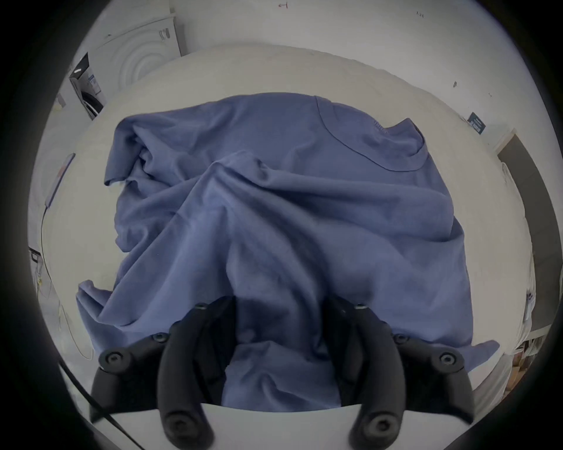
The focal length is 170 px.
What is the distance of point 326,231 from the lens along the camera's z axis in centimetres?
14.1

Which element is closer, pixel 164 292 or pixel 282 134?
pixel 164 292

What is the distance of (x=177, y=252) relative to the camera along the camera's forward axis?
0.457ft

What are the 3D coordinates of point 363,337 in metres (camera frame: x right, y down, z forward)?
(0.044, 0.060, 0.069)

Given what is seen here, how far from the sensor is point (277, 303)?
12.3 cm

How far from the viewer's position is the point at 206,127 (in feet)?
0.601

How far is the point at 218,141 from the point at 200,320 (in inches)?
7.83

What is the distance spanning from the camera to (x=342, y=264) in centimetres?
13.5

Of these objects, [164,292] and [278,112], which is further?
[278,112]

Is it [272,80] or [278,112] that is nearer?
[278,112]

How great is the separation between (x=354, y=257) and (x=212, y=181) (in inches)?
5.83

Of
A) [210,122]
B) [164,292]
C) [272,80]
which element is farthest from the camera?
[272,80]

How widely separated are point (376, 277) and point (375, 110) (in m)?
0.266

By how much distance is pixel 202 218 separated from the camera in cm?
14.4

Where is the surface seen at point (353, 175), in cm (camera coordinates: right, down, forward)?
(8.7, -6.1, 18.4)

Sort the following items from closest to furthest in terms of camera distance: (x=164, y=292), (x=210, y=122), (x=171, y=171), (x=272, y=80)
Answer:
(x=164, y=292) < (x=171, y=171) < (x=210, y=122) < (x=272, y=80)

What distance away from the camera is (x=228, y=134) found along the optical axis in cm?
18.9

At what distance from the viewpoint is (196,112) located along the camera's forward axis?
19.1 centimetres

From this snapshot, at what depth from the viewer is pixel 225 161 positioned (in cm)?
14.7

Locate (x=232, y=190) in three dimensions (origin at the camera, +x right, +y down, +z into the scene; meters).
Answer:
(-0.045, -0.032, 0.145)

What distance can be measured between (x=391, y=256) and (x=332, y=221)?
6.9 centimetres

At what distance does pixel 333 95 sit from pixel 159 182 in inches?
11.53

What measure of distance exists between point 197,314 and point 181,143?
0.685 feet
